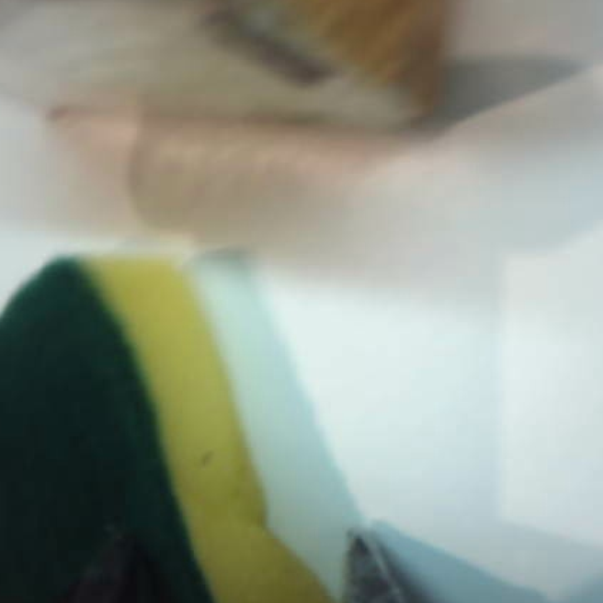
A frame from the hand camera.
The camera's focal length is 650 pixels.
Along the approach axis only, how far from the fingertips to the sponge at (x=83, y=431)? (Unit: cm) 1.1 cm.
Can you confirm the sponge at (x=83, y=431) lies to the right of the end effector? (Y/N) N.
